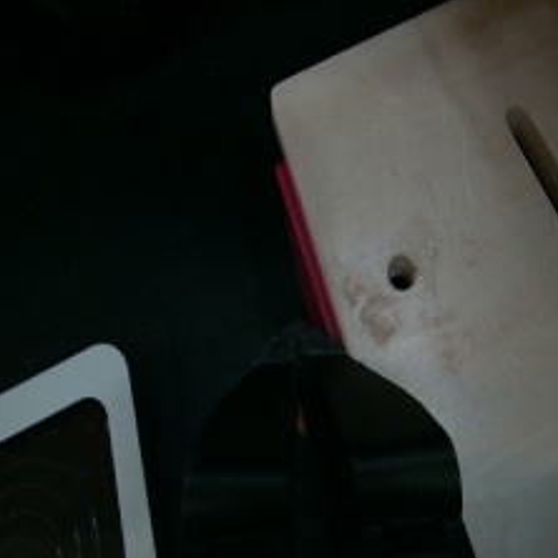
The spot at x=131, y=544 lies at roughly 19 centimetres from the camera.
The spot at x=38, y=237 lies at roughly 29 centimetres from the camera.
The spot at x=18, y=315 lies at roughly 27 centimetres from the camera.
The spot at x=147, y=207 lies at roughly 29 centimetres from the camera.
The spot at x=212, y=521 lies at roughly 7 centimetres from the camera.
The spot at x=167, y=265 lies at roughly 26 centimetres from the camera.
